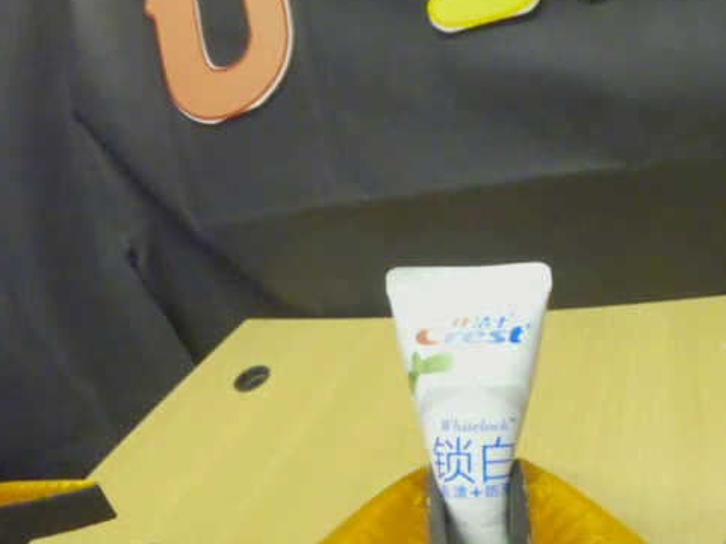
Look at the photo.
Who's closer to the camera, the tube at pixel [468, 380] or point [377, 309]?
The tube at pixel [468, 380] sits closer.

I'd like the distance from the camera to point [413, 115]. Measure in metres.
Looks like 0.505 m.

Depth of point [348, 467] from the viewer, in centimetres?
42.8 cm or so.

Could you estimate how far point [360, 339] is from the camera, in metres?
The depth is 0.632 m.

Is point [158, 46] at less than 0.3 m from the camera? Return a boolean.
false

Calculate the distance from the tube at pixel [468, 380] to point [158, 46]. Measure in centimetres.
They're about 79.8 cm apart.

